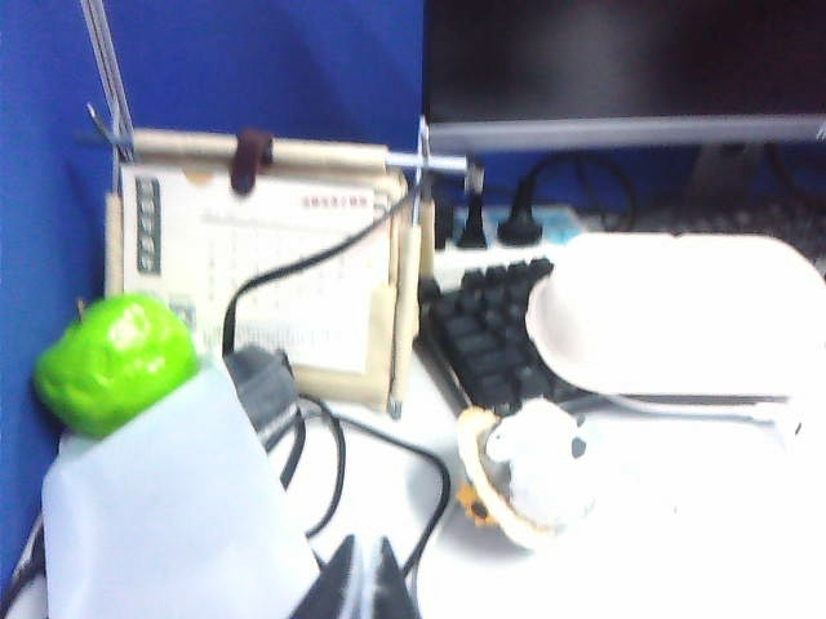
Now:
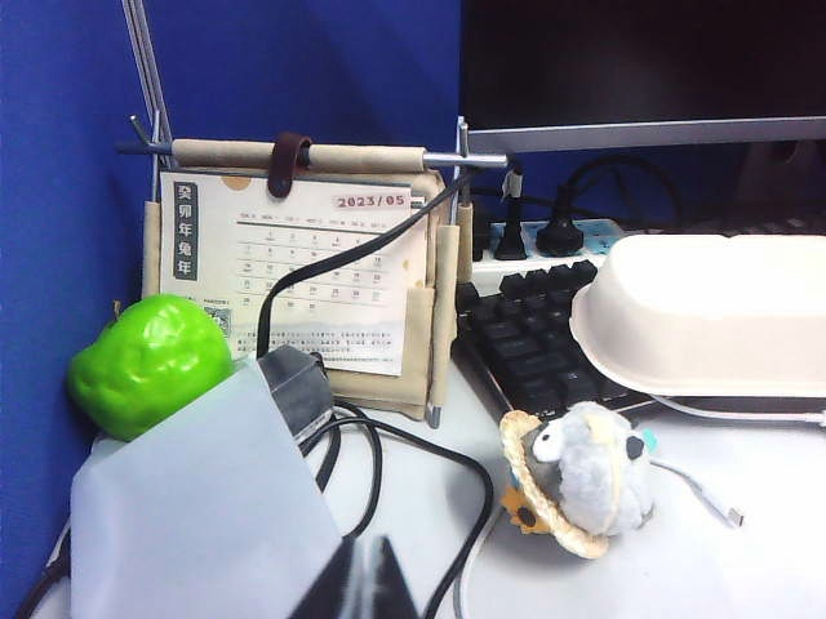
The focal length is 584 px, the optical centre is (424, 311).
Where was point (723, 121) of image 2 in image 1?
[675, 125]
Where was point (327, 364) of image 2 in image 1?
[292, 360]
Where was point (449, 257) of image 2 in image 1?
[411, 258]
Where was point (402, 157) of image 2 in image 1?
[365, 160]
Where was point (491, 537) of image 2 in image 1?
[446, 527]
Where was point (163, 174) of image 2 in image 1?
[124, 168]
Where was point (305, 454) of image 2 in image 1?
[270, 450]
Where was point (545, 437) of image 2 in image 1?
[498, 437]
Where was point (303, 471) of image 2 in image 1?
[269, 472]
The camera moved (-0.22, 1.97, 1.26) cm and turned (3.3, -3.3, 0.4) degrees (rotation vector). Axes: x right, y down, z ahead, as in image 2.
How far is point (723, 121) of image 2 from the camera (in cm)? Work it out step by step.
Match in image 1: (675, 125)
Lens distortion: small
Without the rotation = (675, 125) rotated by (-3.3, 3.3, -0.4) degrees = (710, 155)
Shift in y = 155 - 121 = 34 px
Pixels from centre = 155 - 311 = -156 px
Depth = (focal length × move down - pixels from centre × move ahead) / shift = (584 × 1.97 - (-156) × 1.26) / 34 = (1150.48 - (-196.56)) / 34 = 1347.04 / 34 = 39.6 cm
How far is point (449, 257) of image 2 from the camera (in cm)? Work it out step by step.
Match in image 1: (411, 258)
Lens distortion: small
Without the rotation = (411, 258) rotated by (-3.3, 3.3, -0.4) degrees = (444, 292)
Shift in y = 292 - 257 = 35 px
Pixels from centre = 292 - 311 = -19 px
Depth = (focal length × move down - pixels from centre × move ahead) / shift = (584 × 1.97 - (-19) × 1.26) / 35 = (1150.48 - (-23.94)) / 35 = 1174.42 / 35 = 33.6 cm
